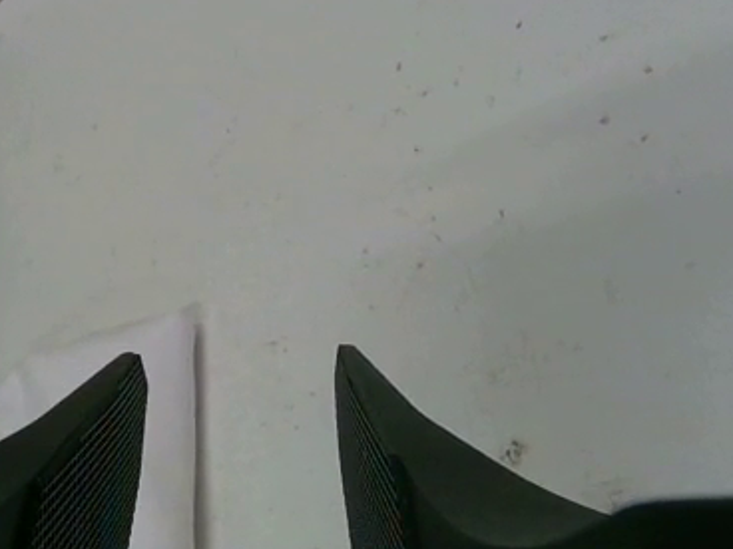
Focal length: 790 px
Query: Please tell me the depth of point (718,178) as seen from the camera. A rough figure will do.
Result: 0.23 meters
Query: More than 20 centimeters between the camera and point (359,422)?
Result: no
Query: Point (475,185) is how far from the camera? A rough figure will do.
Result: 0.28 meters
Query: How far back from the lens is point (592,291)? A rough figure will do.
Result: 0.25 meters
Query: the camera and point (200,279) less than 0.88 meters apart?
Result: yes
